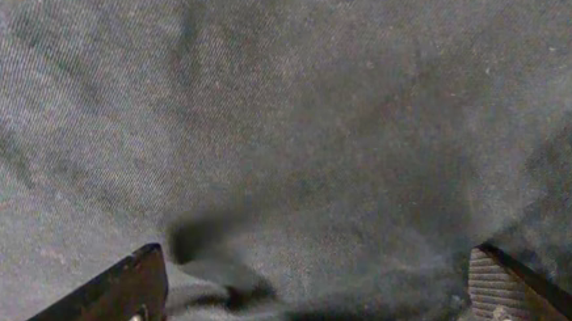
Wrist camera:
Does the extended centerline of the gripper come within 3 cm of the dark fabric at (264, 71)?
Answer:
No.
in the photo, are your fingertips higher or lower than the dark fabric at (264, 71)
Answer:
The fingertips are lower in the photo.
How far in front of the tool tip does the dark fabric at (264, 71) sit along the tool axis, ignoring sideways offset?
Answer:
1.0 cm more.
